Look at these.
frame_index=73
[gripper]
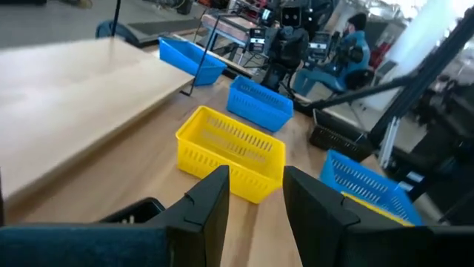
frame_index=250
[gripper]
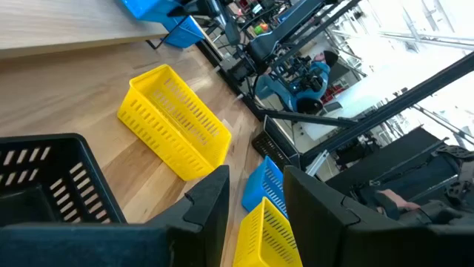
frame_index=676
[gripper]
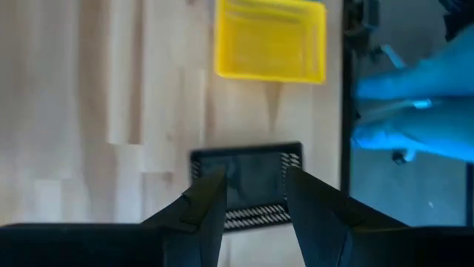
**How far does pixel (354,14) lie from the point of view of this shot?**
38.3 cm

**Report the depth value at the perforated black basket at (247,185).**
36.9 cm

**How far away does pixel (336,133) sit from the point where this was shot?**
40.6 cm

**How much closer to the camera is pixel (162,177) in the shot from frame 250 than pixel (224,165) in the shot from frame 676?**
6.1 cm

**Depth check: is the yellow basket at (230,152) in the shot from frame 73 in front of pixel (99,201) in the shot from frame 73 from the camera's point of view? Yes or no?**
No

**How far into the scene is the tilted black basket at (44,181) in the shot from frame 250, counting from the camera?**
18.7 cm

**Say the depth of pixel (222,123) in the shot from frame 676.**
36.2 cm

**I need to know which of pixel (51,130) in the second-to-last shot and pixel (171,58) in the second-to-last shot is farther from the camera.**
Pixel (171,58) in the second-to-last shot

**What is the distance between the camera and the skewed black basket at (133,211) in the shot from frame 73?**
19.9 cm

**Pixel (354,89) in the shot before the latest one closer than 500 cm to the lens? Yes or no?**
Yes

